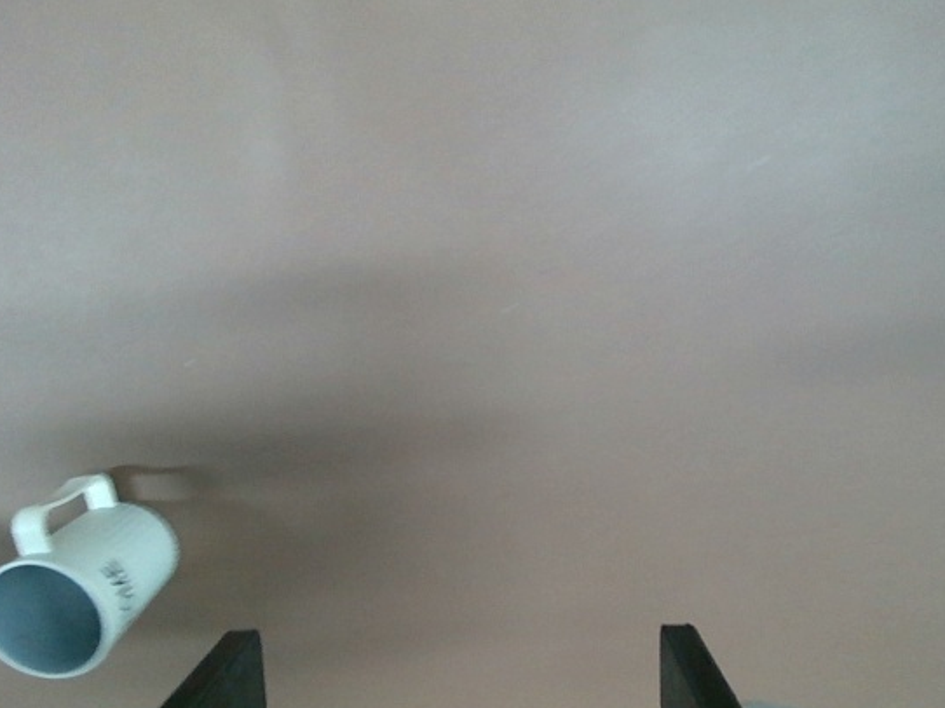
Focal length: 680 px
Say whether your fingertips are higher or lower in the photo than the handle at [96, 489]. lower
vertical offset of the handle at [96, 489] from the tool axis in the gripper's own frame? 1.8in down
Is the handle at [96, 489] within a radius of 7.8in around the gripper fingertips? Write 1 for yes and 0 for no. 0
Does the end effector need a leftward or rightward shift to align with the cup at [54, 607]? left
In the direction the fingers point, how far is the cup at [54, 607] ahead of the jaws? 10.8in
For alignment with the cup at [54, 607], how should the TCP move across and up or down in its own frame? 11.5in left; 4.6in down
